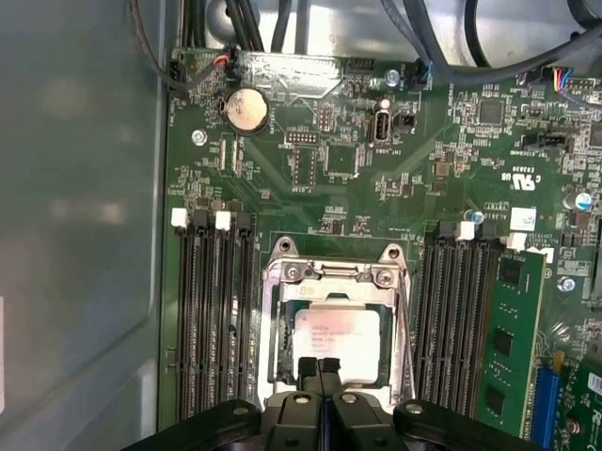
**Question:** Between the surface at (139, 133) and the pale cpu at (337, 337), which is at greater depth?
**Answer:** the pale cpu at (337, 337)

**Question:** dist the surface at (502, 121) to the pale cpu at (337, 337)?
**Answer:** about 5.4 inches

**Question:** Does the surface at (93, 126) sit beyond the 10 inches mark from the camera?
**Answer:** no

**Question:** Compute the depth difference, the surface at (261, 349) minus the surface at (122, 178).
**Answer:** about 1.8 inches

**Question:** If I'm looking through this camera, how far away is the surface at (502, 121)?
**Answer:** about 7.4 inches

**Question:** Quick one: depth of the surface at (250, 305)?
**Answer:** about 7.6 inches

